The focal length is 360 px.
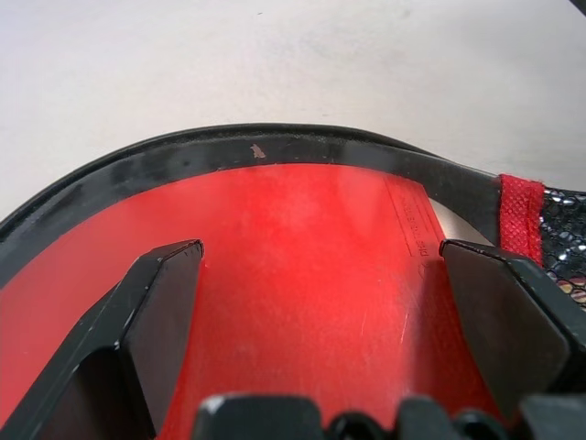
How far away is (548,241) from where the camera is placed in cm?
9.9

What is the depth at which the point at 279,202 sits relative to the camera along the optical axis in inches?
4.89

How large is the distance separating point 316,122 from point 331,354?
104 millimetres

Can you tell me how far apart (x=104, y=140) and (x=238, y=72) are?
0.07 m

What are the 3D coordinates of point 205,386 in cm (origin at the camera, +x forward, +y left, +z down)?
(8.8, 2.1, 4.0)

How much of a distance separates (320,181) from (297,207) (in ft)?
0.04

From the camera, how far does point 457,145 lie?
5.91 inches

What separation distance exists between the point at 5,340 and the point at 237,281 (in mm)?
63

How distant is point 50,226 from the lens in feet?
0.38

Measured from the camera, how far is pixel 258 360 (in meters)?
0.09

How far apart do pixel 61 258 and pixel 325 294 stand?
81 millimetres

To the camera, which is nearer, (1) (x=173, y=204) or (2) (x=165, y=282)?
(2) (x=165, y=282)

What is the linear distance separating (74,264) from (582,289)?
0.14 meters

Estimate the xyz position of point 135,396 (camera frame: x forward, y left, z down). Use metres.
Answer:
(0.060, 0.027, 0.030)

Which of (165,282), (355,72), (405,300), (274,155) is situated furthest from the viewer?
(355,72)

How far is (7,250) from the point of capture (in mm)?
108

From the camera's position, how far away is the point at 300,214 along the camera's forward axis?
12.1cm

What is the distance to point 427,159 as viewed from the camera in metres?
0.13

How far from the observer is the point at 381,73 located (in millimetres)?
182

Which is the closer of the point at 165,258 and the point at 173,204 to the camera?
the point at 165,258

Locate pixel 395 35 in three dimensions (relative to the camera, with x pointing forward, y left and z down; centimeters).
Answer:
(20.5, -5.9, -10.7)

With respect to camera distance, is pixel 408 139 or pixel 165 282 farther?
pixel 408 139

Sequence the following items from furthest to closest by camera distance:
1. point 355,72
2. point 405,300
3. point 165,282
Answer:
point 355,72
point 405,300
point 165,282
